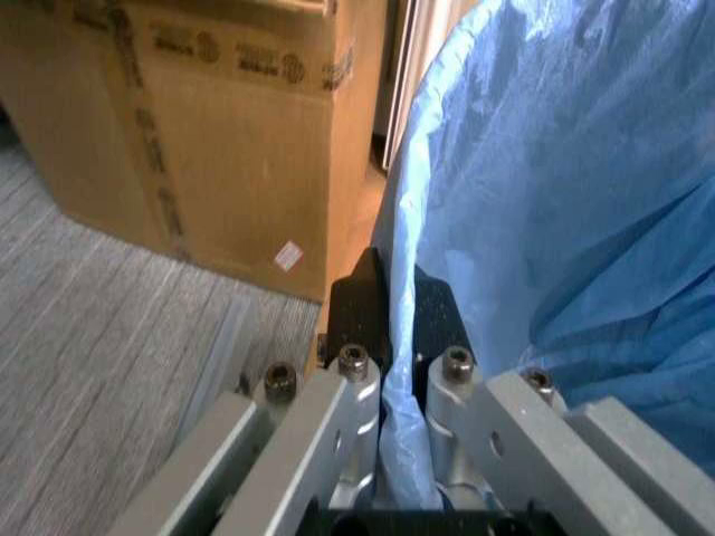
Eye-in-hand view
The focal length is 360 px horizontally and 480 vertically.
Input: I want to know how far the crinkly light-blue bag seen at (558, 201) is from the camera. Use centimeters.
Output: 21.2 centimeters
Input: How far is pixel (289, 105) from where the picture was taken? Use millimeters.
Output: 449 millimeters
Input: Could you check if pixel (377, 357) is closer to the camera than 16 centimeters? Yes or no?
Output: yes
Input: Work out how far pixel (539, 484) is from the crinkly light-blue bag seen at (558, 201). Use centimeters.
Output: 18.0 centimeters
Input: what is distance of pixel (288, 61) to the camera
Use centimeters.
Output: 42.0 centimeters
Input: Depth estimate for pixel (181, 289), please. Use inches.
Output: 24.7 inches
